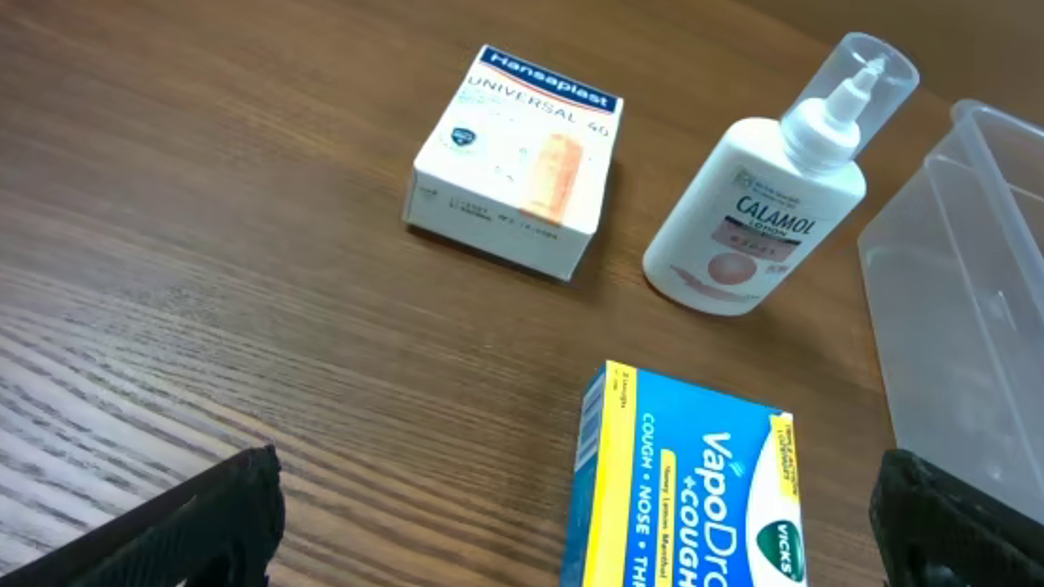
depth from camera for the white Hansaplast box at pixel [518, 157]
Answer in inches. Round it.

About 11 in.

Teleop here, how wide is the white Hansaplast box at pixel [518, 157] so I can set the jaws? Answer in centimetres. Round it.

8 cm

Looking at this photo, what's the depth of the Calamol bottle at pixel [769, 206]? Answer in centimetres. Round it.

Approximately 24 cm.

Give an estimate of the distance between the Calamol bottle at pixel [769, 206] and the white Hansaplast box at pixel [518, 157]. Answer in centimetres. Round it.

About 11 cm.

